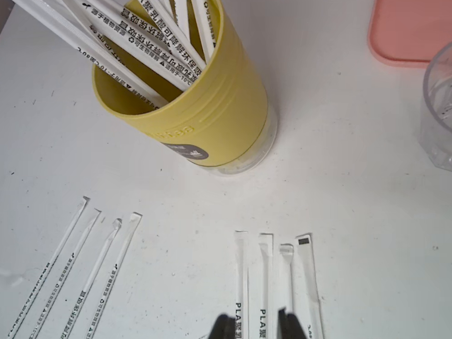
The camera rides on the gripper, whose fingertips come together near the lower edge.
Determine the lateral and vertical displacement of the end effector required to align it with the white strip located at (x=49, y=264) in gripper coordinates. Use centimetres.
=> 26.5 to the left, 20.7 down
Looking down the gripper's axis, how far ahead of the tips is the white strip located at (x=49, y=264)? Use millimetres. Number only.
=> 229
